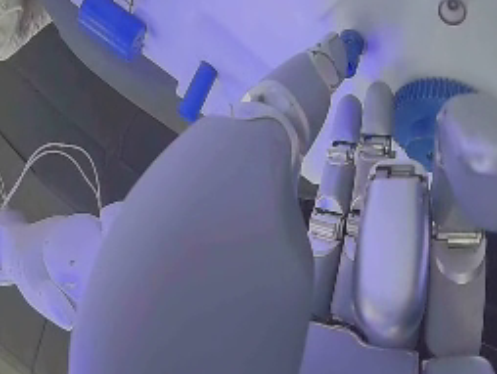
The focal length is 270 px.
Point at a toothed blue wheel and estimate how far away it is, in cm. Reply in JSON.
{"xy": [419, 104], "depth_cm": 11.1}
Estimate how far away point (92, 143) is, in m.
1.131
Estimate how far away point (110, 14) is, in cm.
19.5
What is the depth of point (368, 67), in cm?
12.8
